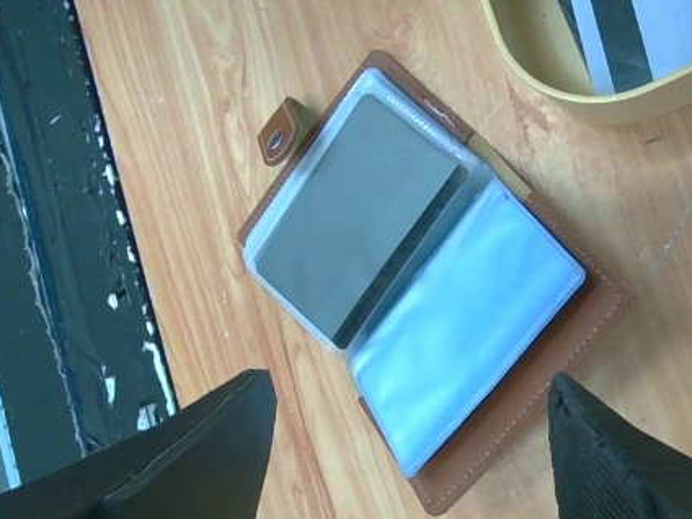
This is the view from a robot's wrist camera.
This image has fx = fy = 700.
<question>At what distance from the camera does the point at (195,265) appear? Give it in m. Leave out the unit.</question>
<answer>0.342</answer>
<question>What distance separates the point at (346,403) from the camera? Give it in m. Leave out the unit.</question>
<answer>0.295</answer>
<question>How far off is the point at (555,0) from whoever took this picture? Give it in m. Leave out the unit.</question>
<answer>0.248</answer>
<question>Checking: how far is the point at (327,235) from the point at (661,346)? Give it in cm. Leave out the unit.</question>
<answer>13.2</answer>
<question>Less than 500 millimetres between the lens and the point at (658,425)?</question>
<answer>yes</answer>
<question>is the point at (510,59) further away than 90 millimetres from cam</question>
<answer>yes</answer>
